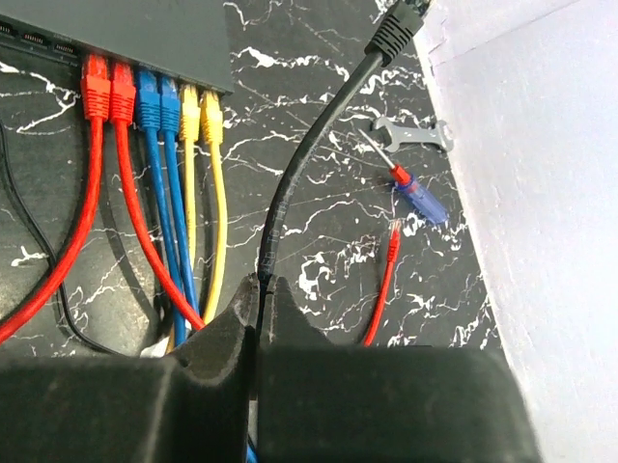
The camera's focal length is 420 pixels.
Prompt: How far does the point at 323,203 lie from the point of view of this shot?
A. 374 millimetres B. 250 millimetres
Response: A

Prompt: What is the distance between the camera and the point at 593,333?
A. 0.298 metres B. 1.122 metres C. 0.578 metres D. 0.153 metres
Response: C

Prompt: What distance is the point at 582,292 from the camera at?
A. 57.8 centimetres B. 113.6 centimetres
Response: A

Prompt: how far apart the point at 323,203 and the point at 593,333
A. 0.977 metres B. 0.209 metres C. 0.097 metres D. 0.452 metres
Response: D

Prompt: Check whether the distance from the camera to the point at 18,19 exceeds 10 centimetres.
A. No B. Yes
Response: B

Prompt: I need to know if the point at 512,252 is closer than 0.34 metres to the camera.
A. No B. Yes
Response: A

